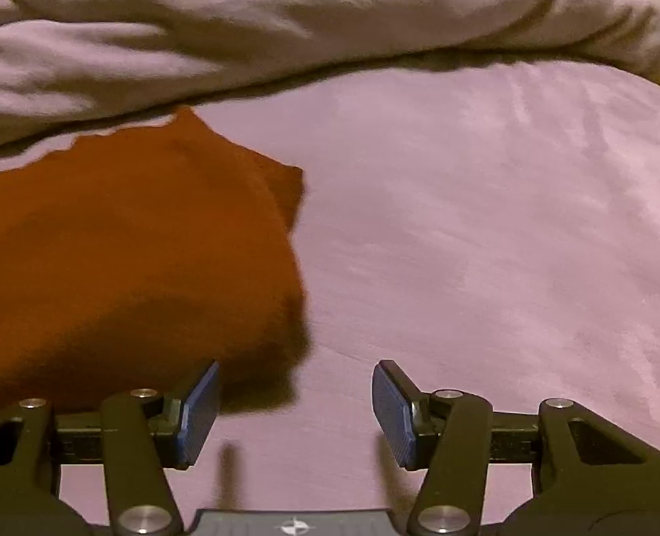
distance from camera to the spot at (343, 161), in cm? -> Maybe 32.7 centimetres.
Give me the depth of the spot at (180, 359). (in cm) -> About 17.6 centimetres.
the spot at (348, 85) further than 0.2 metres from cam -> yes
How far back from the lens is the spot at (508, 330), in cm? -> Estimated at 20.9 centimetres.
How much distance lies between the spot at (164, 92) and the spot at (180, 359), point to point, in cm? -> Around 30.2 centimetres.
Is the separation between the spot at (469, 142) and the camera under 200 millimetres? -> no
